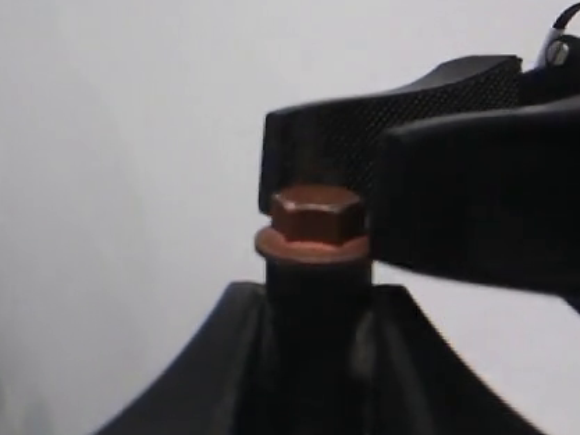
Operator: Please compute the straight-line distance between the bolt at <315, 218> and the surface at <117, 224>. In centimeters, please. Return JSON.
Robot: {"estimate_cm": 80.8}
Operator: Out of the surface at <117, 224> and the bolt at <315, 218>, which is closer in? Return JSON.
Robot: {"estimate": "bolt at <315, 218>"}
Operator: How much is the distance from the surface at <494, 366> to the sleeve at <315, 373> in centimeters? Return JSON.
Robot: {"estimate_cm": 56.6}
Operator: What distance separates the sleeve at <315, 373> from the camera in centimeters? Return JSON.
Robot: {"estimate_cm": 10.5}
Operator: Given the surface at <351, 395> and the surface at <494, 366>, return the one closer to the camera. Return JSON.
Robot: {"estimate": "surface at <351, 395>"}
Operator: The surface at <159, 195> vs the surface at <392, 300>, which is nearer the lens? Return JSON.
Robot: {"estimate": "surface at <392, 300>"}
